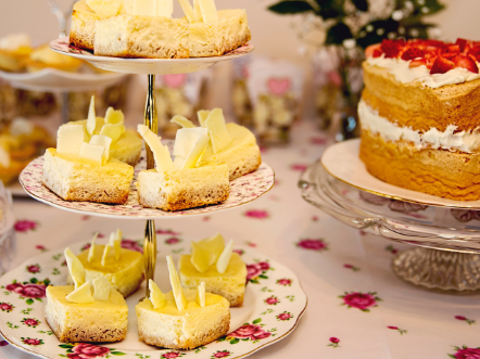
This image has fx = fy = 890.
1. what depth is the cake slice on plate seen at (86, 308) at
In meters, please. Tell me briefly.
About 0.719 m.
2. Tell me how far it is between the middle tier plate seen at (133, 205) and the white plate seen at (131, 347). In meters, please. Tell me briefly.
That's roughly 0.116 m.
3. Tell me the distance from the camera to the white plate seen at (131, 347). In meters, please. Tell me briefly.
Its depth is about 0.724 m.
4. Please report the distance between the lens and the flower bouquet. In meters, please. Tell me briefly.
It's roughly 1.180 m from the lens.
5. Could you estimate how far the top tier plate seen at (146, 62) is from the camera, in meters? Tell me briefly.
Estimated at 0.664 m.
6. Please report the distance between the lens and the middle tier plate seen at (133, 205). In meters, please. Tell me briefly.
About 0.719 m from the camera.
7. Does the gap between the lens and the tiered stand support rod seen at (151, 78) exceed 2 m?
No.
